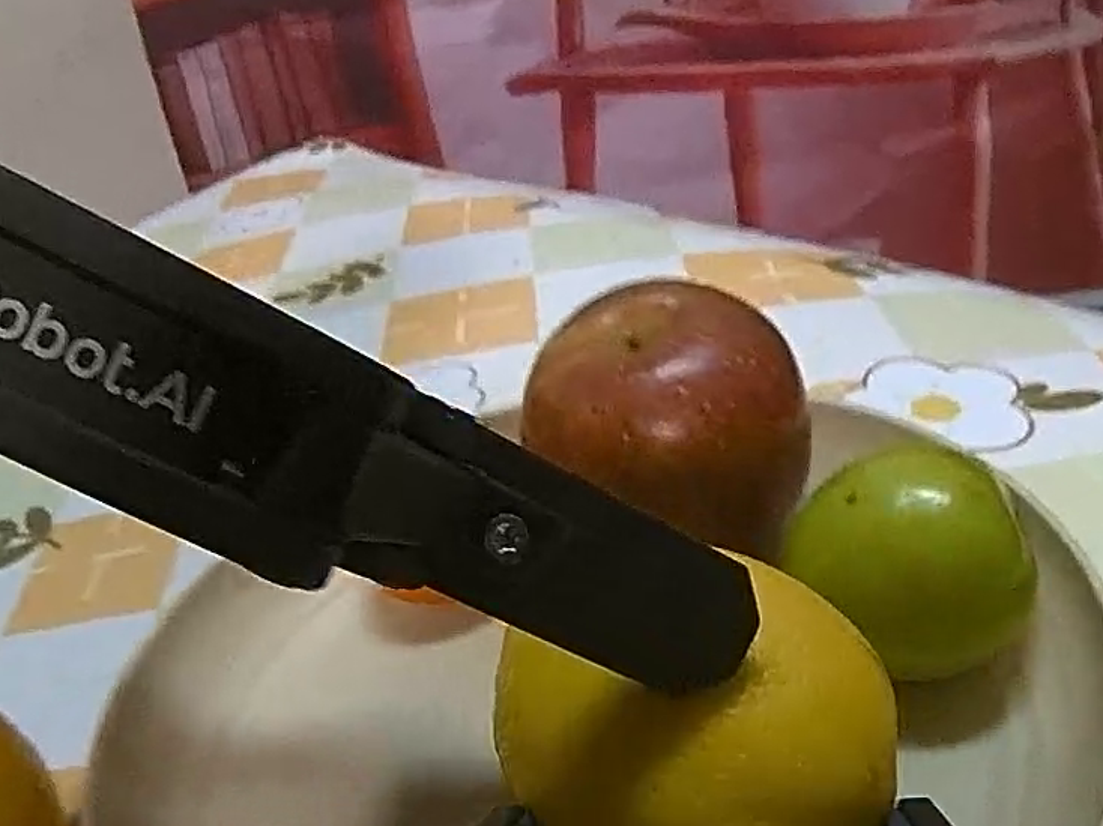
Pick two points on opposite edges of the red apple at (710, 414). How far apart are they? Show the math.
True span ≈ 6.2 cm
Endpoints: (552, 335), (809, 464)
Apparent span = √((809 − 552)² + (464 − 335)²) = 288 px
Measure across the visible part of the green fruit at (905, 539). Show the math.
True span ≈ 4.5 cm
Endpoints: (838, 472), (1011, 643)
Apparent span = √((1011 − 838)² + (643 − 472)²) = 243 px
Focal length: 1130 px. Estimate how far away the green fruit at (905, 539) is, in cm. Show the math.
Distance = focal length × true span ÷ apparent span = 1130 × 4.5 ÷ 243 = 20.9 cm
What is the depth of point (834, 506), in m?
0.206
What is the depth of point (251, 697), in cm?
23.3
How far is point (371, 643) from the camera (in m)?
0.248
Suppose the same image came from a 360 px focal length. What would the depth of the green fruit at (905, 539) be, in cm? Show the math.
Distance = focal length × true span ÷ apparent span = 360 × 4.5 ÷ 243 = 6.7 cm
